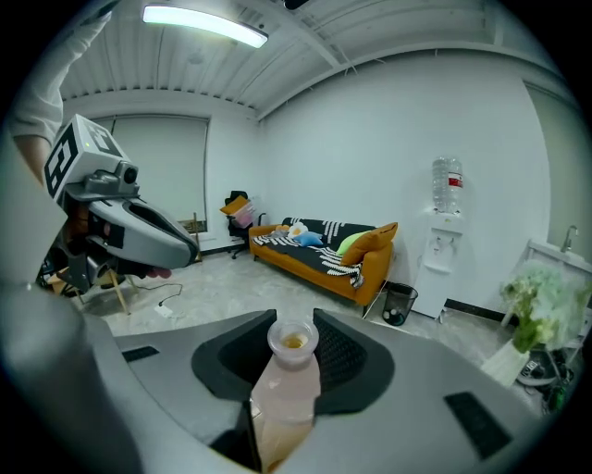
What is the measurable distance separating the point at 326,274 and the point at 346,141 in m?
1.536

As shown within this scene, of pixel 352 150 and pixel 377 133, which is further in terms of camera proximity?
pixel 352 150

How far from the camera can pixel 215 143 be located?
2.000m

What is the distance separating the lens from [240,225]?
2181 millimetres

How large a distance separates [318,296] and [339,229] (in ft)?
2.659

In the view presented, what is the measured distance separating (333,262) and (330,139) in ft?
5.068

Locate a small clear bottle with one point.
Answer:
(287,393)

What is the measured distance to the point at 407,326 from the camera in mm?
815

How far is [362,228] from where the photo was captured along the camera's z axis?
4.744ft

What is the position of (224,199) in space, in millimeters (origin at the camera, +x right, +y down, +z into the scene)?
(-1302, -695, 2316)

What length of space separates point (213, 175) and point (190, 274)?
167.4cm

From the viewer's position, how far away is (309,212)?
6.502 ft

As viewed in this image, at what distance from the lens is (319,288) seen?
1429mm

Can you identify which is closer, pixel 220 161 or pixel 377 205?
pixel 377 205

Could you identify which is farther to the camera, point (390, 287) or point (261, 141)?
point (261, 141)

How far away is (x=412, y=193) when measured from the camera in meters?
1.072

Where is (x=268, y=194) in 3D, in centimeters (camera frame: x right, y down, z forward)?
(-53.4, -83.1, 260.3)

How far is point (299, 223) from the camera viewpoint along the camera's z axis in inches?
79.83
